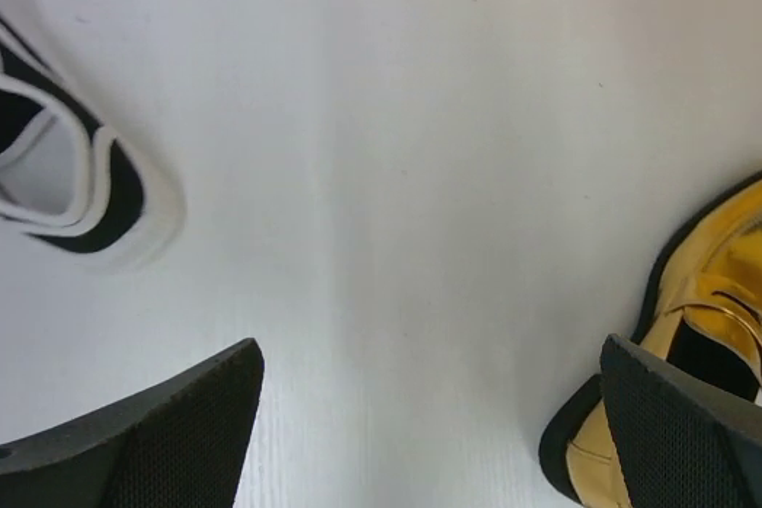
Determine whether the shiny gold shoe is within 65 cm of the end-effector fingertips.

Yep

